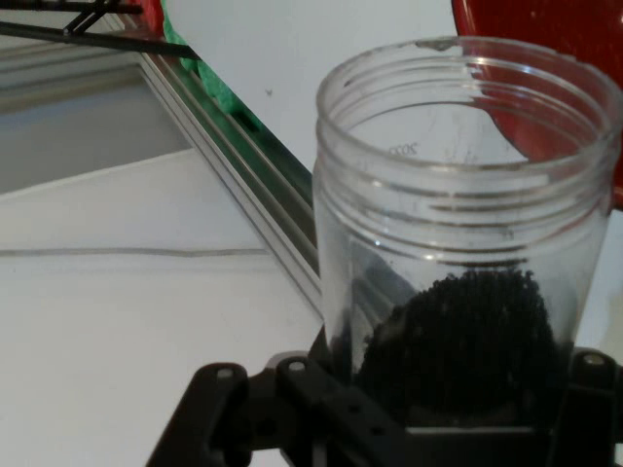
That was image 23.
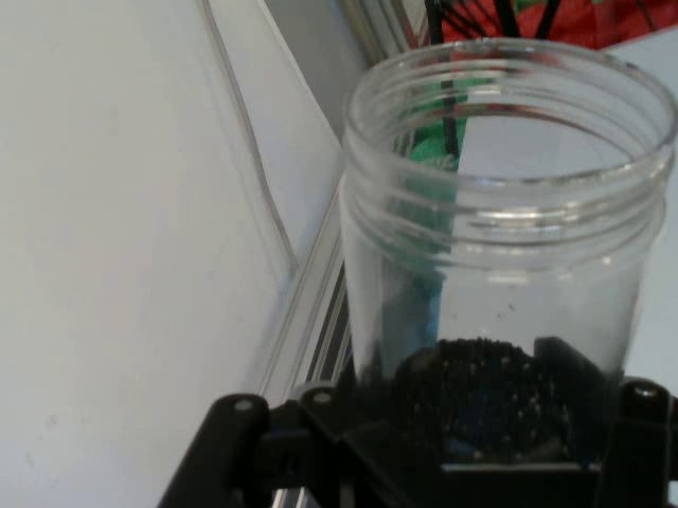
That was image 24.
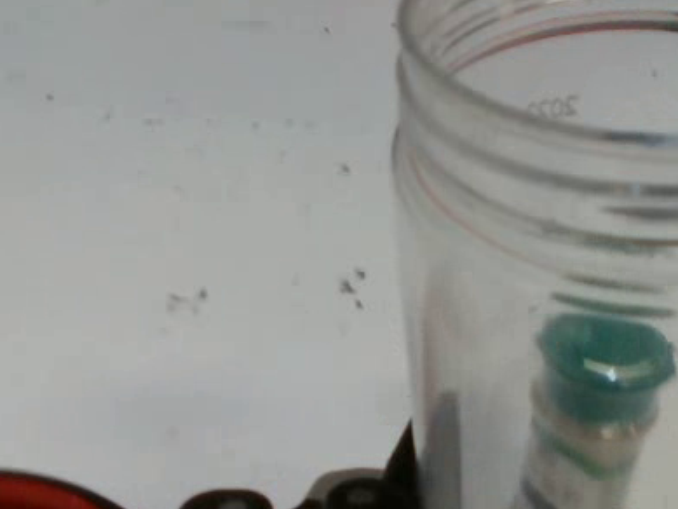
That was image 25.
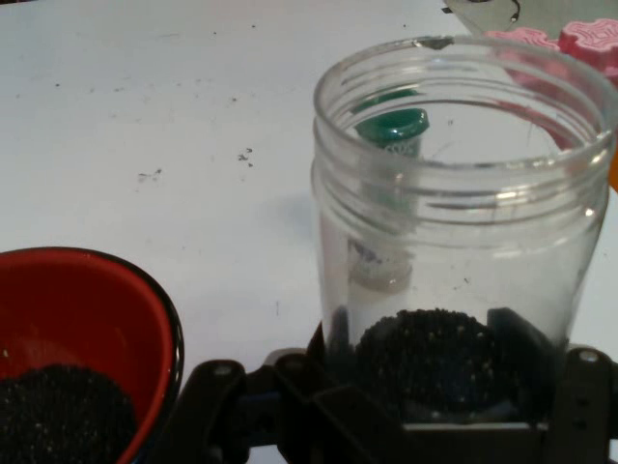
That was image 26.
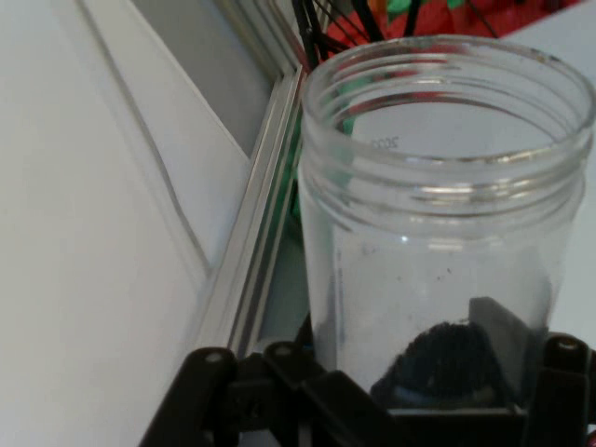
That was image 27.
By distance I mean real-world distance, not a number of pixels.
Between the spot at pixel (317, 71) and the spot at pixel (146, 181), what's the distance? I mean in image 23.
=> It comes to 46.2 cm.
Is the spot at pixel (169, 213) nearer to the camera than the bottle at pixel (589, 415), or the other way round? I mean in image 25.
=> The bottle at pixel (589, 415) is the nearer one.
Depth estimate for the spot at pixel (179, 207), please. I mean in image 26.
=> It's about 40.1 cm away.
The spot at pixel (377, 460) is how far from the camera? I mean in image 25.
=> Roughly 38.3 cm from the viewpoint.
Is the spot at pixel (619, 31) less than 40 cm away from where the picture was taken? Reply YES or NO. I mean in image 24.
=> NO.
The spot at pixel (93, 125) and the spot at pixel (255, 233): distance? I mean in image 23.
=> They're about 37.6 cm apart.
